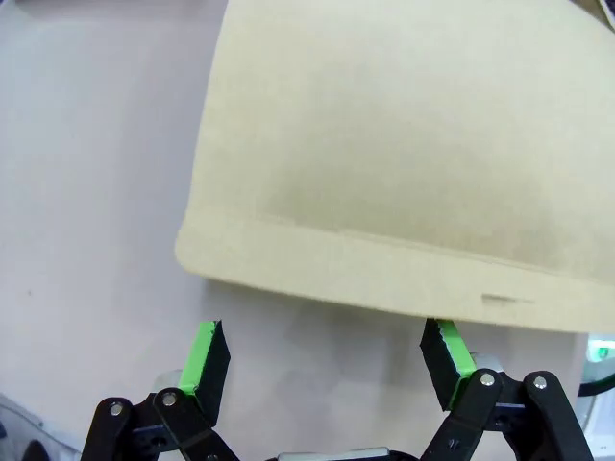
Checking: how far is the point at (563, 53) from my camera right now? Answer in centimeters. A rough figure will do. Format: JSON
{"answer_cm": 14}
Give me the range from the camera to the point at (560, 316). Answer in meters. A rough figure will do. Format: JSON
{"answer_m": 0.12}
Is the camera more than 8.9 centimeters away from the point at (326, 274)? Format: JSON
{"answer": true}
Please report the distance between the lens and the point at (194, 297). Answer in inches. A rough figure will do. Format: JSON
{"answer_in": 7}
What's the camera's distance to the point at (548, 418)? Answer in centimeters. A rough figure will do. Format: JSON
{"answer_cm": 7}
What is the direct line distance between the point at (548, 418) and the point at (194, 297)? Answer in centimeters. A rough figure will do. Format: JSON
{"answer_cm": 17}
